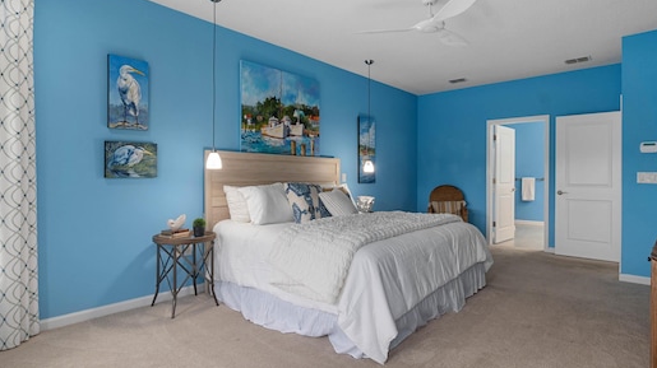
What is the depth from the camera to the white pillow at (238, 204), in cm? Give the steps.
Edge pixels: (232, 186), (241, 222)
Real span parallel to the image plane ≈ 36.9 cm
Span in the image = √((241 − 232)² + (222 − 186)²) = 37 px
Focal length ≈ 380 px
Depth = focal length × real span ÷ span in the image = 380 × 36.9 ÷ 37 = 379.0 cm
